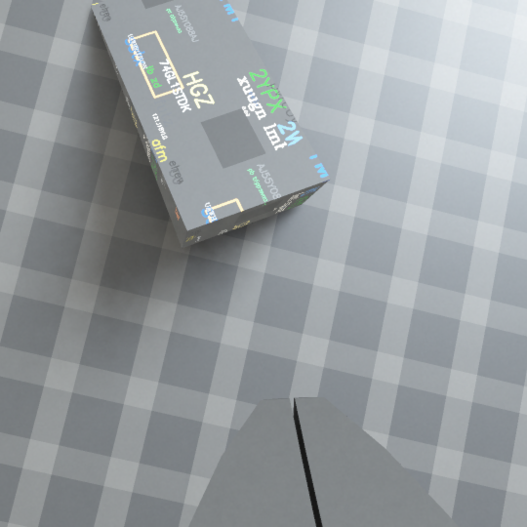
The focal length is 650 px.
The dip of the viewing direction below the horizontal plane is 79 degrees.
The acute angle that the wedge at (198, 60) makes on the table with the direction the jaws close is 72 degrees.
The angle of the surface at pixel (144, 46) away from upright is 67 degrees.
